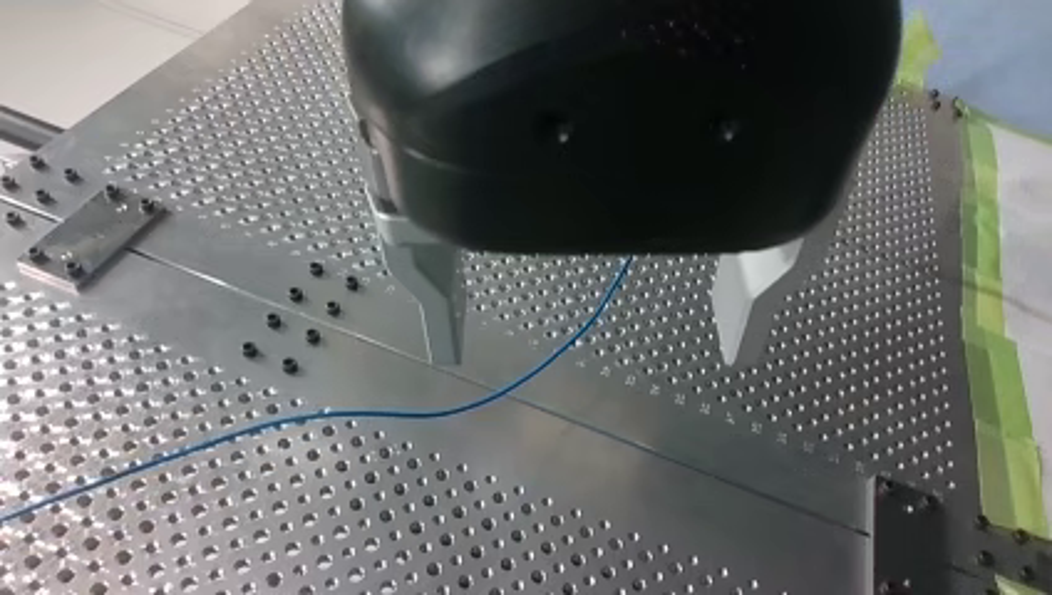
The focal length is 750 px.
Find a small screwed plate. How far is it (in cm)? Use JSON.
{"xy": [80, 244], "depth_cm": 55.1}
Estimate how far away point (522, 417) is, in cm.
53.1
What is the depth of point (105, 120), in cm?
65.0
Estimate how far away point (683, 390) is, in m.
0.577
